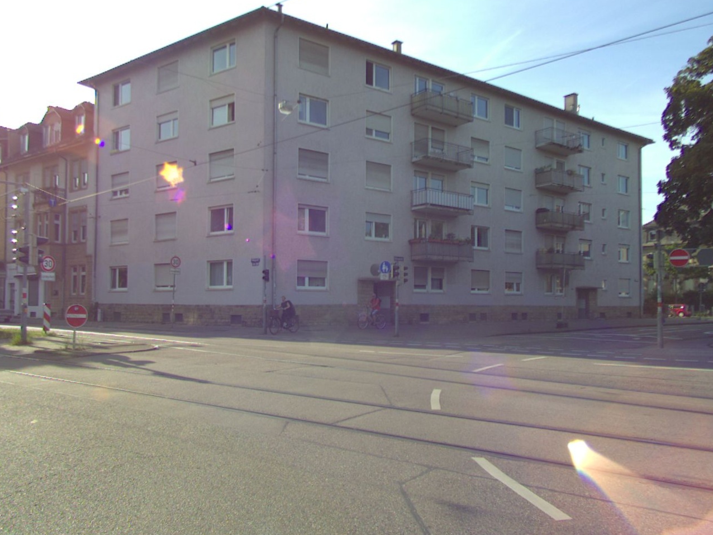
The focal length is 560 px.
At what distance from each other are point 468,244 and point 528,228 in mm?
8085

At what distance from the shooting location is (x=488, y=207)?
127 feet

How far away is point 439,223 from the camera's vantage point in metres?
35.8

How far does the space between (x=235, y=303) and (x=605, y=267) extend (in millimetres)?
32742

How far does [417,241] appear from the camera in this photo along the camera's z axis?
1310 inches

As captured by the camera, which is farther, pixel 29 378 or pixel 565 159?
pixel 565 159

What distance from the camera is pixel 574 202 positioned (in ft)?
148

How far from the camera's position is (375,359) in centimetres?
1334

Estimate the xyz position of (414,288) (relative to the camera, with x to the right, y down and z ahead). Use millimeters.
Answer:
(3504, 1273, 34379)

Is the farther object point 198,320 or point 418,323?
point 418,323

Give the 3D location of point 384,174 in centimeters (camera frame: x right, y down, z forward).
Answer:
(164, -532, 3320)

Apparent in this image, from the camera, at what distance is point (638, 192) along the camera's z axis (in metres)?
51.3

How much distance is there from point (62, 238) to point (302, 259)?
19606mm

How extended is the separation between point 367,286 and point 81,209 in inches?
802

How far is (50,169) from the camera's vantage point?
3903 cm

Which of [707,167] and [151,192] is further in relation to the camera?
[151,192]

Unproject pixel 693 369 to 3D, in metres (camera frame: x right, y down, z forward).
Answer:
(6.79, 2.02, 11.75)

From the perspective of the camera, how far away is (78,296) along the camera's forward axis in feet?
120

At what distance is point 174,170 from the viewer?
3175 cm

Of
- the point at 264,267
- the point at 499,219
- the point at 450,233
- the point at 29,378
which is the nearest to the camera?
the point at 29,378

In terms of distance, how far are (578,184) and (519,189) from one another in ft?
17.7

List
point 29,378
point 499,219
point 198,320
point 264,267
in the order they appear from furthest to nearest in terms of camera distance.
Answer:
point 499,219 → point 198,320 → point 264,267 → point 29,378

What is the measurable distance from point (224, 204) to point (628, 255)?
121 ft
